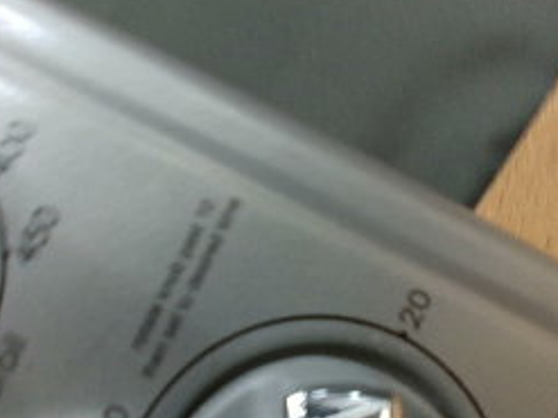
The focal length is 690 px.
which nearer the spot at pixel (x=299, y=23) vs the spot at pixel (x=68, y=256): the spot at pixel (x=68, y=256)
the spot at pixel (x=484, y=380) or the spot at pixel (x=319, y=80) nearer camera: the spot at pixel (x=484, y=380)
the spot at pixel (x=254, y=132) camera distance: 0.077 metres
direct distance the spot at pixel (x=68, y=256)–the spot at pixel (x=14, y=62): 0.022 metres
